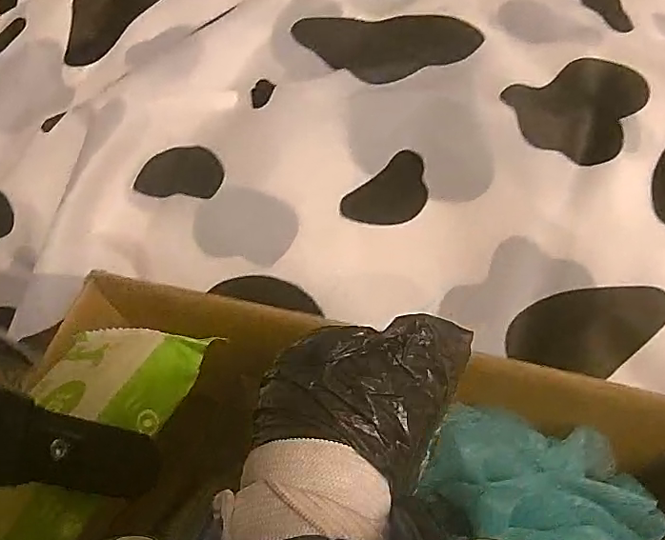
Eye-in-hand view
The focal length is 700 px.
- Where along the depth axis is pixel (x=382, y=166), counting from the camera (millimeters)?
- 317 millimeters.
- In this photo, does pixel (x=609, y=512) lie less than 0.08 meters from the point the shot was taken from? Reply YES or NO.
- NO.
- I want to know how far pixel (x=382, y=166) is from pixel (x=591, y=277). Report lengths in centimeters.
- 10 centimeters.
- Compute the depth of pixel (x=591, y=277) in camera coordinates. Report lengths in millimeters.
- 268 millimeters.
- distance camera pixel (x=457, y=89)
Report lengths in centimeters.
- 33 centimeters.
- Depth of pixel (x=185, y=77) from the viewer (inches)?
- 14 inches.
